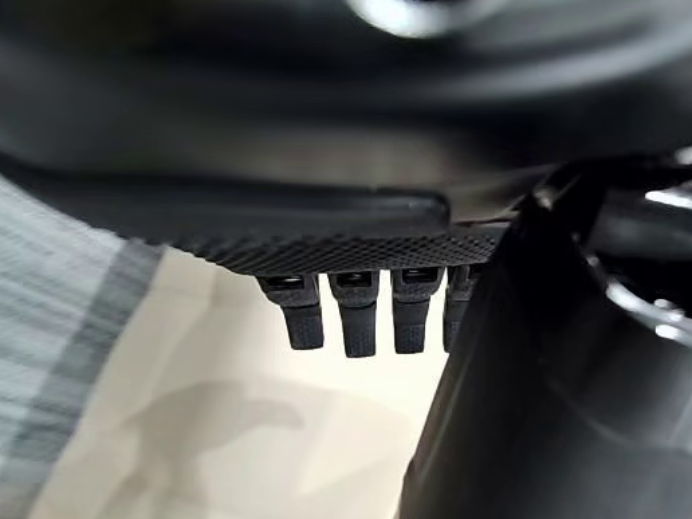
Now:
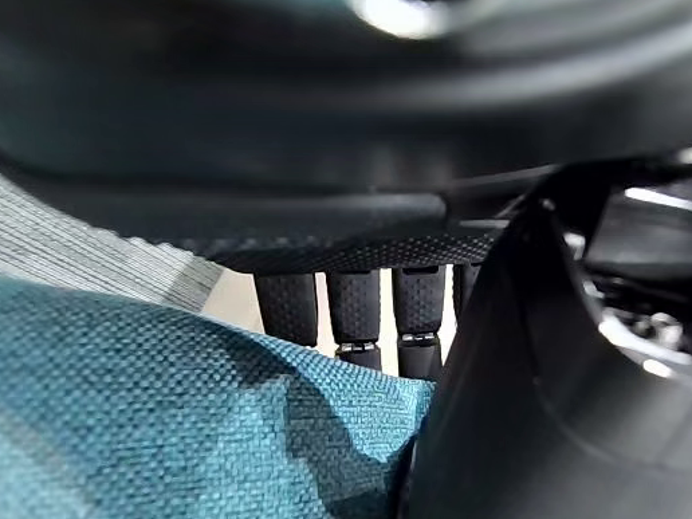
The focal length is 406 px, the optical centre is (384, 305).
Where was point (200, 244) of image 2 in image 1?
on the gripper
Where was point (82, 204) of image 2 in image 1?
on the gripper
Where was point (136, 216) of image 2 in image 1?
on the gripper
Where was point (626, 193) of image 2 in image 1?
moved
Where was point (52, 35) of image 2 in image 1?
on the gripper
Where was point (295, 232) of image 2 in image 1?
on the gripper
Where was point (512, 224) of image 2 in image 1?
on the gripper
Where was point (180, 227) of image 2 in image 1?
on the gripper
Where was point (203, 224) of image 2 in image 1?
on the gripper
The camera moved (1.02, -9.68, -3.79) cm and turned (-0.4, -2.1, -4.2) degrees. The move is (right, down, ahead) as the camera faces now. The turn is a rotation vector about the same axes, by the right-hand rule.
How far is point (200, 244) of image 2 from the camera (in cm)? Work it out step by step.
Same point in image 1: it moves with the camera, so can't triangulate
Depth by eye ≈ 7.2 cm
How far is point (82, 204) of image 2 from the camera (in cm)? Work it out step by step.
Same point in image 1: it moves with the camera, so can't triangulate
Depth by eye ≈ 6.0 cm
